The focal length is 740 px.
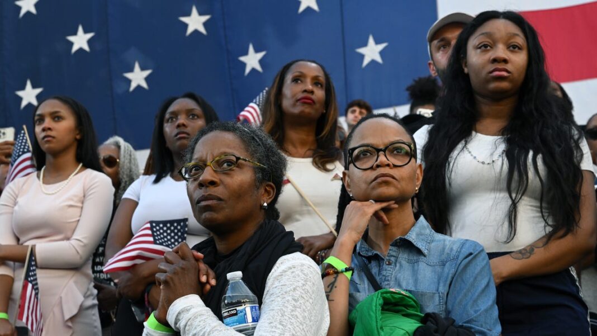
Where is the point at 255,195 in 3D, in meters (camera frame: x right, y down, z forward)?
(-0.18, 0.11, 3.06)

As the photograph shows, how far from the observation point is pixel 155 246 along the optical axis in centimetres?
377

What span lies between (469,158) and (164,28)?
609 cm

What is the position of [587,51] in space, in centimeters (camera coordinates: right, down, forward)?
(285, -115, 733)

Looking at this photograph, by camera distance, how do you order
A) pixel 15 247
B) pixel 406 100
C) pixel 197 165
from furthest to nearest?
pixel 406 100 > pixel 15 247 > pixel 197 165

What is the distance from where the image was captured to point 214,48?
8.78 m

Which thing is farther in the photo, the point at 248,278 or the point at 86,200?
the point at 86,200

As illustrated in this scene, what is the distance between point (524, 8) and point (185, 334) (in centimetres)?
624

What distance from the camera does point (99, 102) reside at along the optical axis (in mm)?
8883

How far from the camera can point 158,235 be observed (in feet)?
12.6

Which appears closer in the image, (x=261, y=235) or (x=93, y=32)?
(x=261, y=235)

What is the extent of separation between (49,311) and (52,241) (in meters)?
0.45

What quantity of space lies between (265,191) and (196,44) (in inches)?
234

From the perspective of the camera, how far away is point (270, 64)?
8.57 m

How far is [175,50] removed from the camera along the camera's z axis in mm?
8820

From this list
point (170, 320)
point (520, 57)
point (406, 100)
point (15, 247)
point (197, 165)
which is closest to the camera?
point (170, 320)

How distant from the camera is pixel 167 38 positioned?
8836 millimetres

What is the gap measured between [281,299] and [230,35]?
21.7ft

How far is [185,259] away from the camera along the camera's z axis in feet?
8.95

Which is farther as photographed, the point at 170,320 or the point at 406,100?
the point at 406,100

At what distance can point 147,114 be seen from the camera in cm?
884

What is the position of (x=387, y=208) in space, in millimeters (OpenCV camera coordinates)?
(371, 169, 3105)

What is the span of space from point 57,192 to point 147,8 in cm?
449
